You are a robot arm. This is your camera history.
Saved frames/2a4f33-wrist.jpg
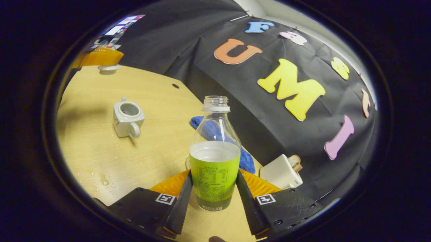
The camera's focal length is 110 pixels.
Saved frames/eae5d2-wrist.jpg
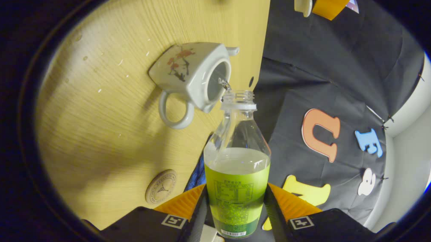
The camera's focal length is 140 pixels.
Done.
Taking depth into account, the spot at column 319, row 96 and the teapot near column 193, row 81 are 95.3 cm apart.
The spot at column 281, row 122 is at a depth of 63.8 cm.
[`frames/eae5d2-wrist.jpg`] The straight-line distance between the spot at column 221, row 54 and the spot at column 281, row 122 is 63.3 cm.
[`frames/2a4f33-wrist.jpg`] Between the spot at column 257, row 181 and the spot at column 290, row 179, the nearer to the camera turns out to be the spot at column 257, row 181.
